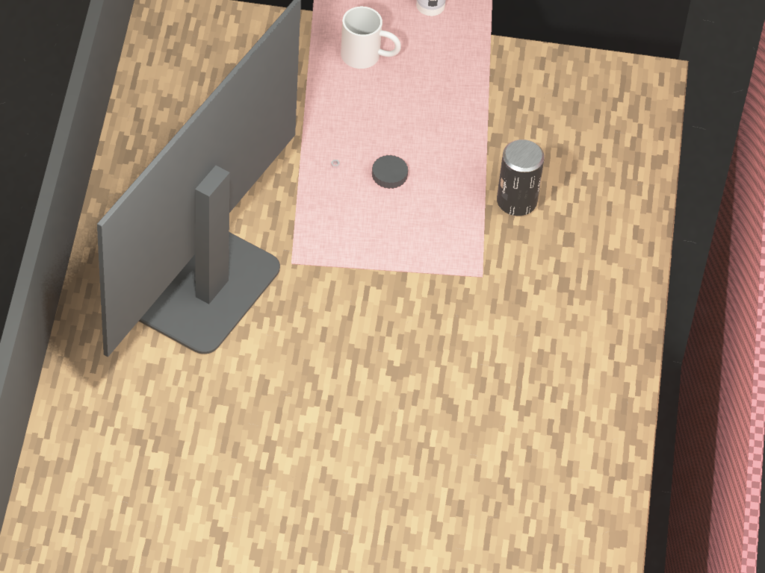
**Question:** Please report the distance between the lens and the point at 172,377.
**Answer:** Roughly 13.9 feet

**Question:** At what distance from the camera does the monitor at 189,204 appear?
**Answer:** Roughly 13.5 feet

**Question:** Calculate the distance from the can at 520,177 to the monitor at 189,204.
**Answer:** Roughly 1.9 feet

**Question:** Along the viewing direction, how far away is the point at 440,89?
**Answer:** Roughly 15.2 feet

**Question:** Along the viewing direction, how far away is the can at 520,177?
**Answer:** Roughly 14.4 feet

**Question:** What depth does the camera see the mug at 364,38 at?
**Answer:** Roughly 15.0 feet

**Question:** The mug at 364,38 is how far from the point at 440,89?
**Answer:** Roughly 0.5 feet

**Question:** Give me the depth of the cap at 389,171.
**Answer:** Roughly 14.7 feet

